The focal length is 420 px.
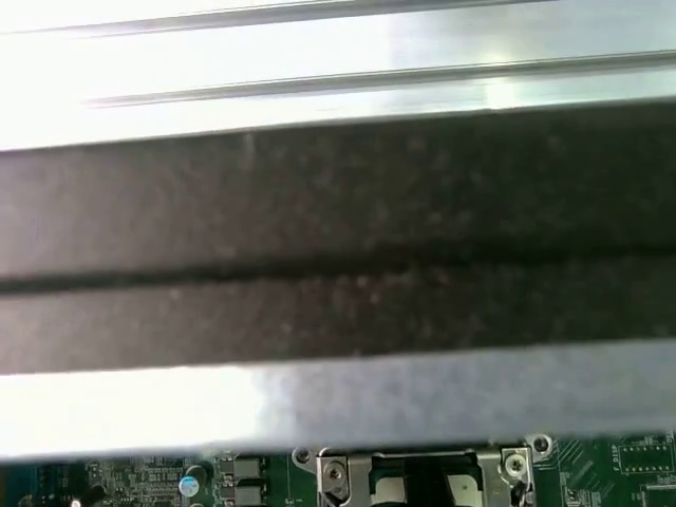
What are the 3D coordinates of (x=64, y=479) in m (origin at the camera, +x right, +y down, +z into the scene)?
(-0.109, 0.088, 0.165)

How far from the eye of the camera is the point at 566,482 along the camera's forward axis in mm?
163

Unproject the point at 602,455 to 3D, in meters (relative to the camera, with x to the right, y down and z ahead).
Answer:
(0.105, 0.078, 0.164)

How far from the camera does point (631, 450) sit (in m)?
0.164

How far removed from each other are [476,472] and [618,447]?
59 millimetres

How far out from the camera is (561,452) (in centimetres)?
16.4

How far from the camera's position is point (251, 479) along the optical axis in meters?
0.162

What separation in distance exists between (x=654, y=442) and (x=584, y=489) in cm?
3.4

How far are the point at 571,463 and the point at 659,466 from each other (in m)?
0.034

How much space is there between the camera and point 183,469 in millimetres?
165

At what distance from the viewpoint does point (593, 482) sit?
0.536 ft

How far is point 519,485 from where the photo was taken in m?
0.158

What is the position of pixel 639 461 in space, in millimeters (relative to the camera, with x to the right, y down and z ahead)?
(119, 80, 164)

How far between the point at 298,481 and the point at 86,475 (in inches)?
3.35

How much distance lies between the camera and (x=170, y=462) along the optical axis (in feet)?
0.542

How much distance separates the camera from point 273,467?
165 mm
